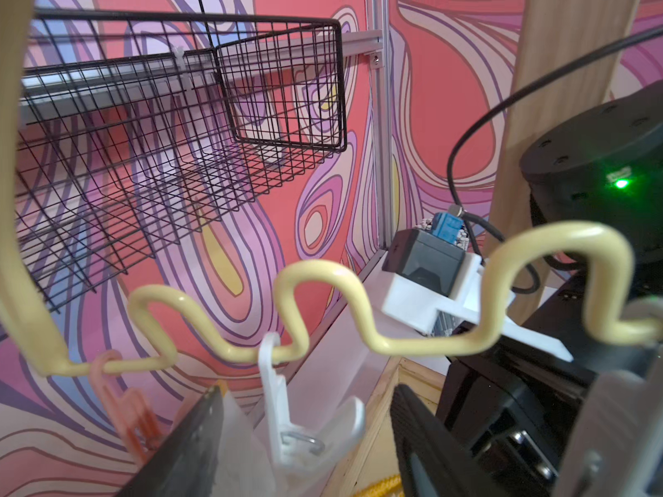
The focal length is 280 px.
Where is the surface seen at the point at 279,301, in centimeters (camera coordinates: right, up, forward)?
(-1.4, -1.3, 7.3)

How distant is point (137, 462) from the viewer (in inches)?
3.34

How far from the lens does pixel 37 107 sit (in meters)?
0.170

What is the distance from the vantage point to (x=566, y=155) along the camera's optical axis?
16.0cm

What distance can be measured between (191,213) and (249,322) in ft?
0.621

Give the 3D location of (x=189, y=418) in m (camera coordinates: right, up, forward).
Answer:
(-0.040, -0.044, 0.074)

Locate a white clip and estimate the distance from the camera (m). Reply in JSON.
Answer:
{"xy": [296, 430], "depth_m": 0.096}

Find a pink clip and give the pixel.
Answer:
(127,408)

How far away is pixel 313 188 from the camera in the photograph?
0.507 m

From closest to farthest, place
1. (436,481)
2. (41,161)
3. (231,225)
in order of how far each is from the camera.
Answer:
(436,481), (41,161), (231,225)

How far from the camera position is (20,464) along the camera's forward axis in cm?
22.9

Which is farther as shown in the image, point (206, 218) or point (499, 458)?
point (206, 218)

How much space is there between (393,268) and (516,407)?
3.53 inches

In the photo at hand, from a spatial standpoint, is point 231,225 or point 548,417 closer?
point 548,417

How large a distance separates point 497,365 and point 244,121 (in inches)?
12.84

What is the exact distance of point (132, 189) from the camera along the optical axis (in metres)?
0.269

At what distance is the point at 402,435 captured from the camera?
90 mm

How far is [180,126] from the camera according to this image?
29.2cm

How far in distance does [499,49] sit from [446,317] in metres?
0.518
